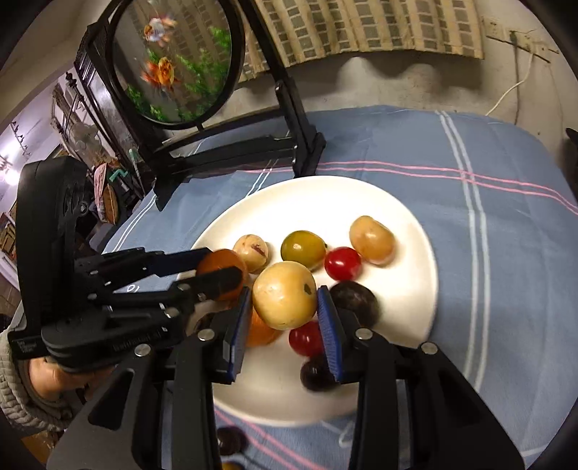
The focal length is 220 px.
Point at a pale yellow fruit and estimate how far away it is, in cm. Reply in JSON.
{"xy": [284, 295], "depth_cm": 10.9}
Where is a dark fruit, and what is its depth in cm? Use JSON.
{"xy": [356, 300], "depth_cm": 15.5}
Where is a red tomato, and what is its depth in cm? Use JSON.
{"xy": [307, 337], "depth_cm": 14.8}
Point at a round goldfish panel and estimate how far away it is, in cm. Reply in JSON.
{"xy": [176, 65], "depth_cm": 23.3}
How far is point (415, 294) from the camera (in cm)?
14.5
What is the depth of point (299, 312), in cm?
10.6
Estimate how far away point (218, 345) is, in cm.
7.1
